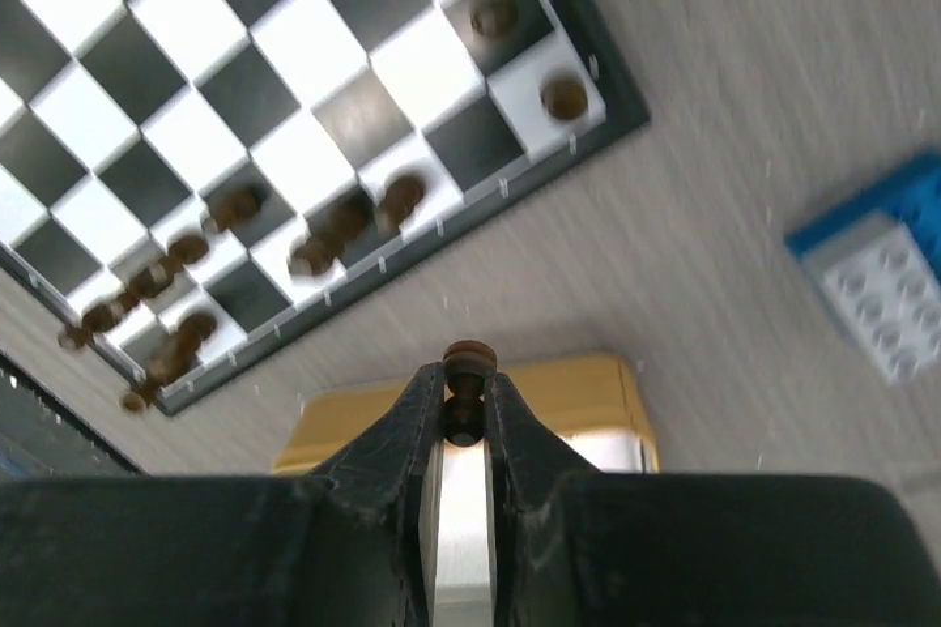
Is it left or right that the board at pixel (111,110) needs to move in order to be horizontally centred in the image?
right
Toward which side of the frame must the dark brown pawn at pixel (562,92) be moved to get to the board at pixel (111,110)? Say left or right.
left
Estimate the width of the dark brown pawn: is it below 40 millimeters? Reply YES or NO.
YES
